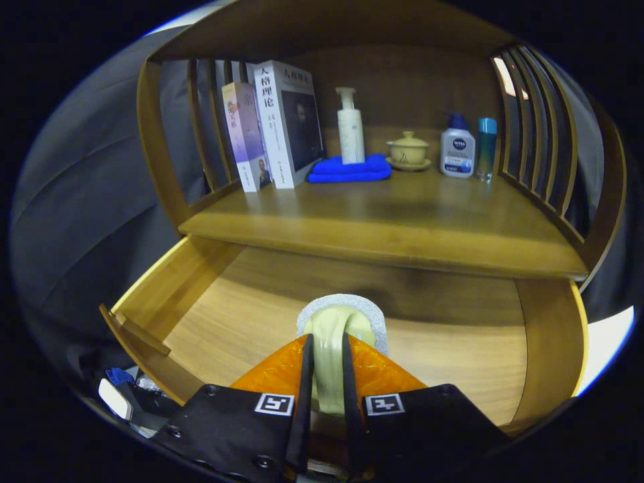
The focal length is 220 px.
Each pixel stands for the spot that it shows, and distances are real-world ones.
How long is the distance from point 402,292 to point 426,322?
0.178 feet

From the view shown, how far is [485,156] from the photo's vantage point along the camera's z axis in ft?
0.916

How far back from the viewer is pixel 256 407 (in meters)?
0.054

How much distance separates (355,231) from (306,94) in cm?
33.5

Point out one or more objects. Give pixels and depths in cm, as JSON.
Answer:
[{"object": "folded blue cloth", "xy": [351, 168], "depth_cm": 32.8}, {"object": "wooden tabletop", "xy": [380, 221], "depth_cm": 21.6}, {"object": "white pump bottle", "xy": [351, 131], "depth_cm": 33.4}, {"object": "open wooden drawer", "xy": [461, 349], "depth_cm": 16.7}]

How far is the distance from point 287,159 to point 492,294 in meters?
0.363

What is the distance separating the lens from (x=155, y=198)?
0.648 metres

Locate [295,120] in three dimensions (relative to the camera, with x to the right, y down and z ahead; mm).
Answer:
(-46, -231, 311)

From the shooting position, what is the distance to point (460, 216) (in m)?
0.205

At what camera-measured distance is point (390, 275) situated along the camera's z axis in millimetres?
276

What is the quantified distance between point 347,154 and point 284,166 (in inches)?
4.69

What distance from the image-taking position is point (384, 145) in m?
0.414

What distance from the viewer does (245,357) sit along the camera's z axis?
206mm

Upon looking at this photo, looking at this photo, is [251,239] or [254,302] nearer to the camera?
[251,239]

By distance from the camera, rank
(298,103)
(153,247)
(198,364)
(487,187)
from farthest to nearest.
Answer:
(153,247)
(298,103)
(487,187)
(198,364)

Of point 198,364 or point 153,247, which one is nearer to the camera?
point 198,364

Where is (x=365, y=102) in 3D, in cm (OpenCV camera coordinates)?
(8.7, -33.5, 36.7)

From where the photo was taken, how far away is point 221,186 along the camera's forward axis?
36.5cm
